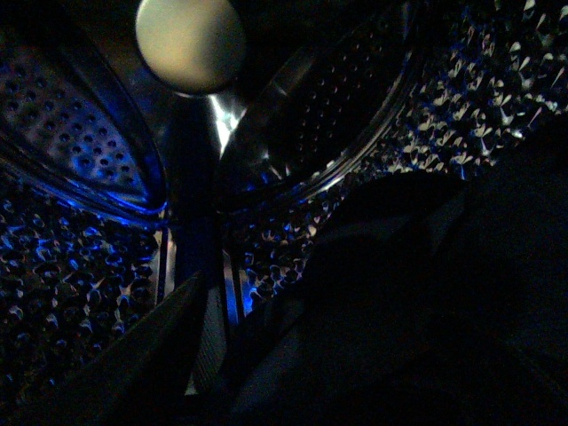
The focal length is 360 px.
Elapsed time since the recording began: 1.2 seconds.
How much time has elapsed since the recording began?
The elapsed time is 1.2 seconds.
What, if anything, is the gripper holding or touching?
The image is too dark to determine whether the gripper is holding or touching anything.
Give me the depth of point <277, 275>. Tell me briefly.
About 0.419 m.
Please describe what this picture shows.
The picture shows the dark interior of a shiny, textured metal drum, resembling that of a washing machine, with blue light reflecting on its surface, a pale round shape at the top and a large dark form at the lower right.
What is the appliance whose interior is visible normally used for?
It appears to be a laundry machine, which is normally used for cleaning or drying clothes.
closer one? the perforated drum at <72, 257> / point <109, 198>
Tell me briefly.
Closer: the perforated drum at <72, 257>
